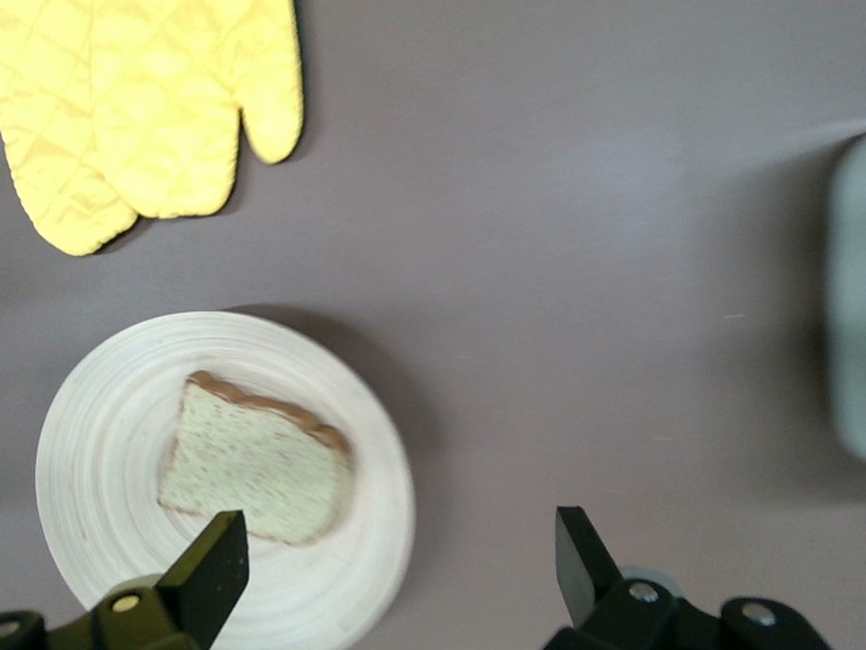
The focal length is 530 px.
The gripper should point straight at the yellow oven mitt seen at (176, 64). How far must it move in each in-plane direction? -> left by 0.177 m / up by 0.226 m
The gripper should point straight at the plate seen at (317, 596). How far must it move in each in-plane direction? -> left by 0.084 m / down by 0.189 m
Quick one: fingertip distance to the bread? -> 0.271 m
Going 0.1 m along the direction the fingers point: short of the plate seen at (317, 596) still? -> yep
